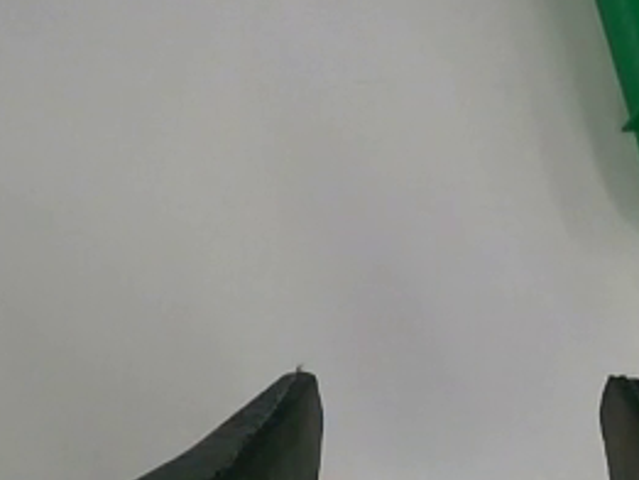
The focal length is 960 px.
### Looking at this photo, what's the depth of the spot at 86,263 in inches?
16.6

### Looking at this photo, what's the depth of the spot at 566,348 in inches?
16.3

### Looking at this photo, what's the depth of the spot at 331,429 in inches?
15.8

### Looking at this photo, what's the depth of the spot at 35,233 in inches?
16.7

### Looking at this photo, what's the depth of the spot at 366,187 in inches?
17.3

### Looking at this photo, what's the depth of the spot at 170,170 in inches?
17.2

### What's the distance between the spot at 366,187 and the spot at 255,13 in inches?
4.0

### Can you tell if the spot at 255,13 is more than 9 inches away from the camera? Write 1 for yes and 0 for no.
1

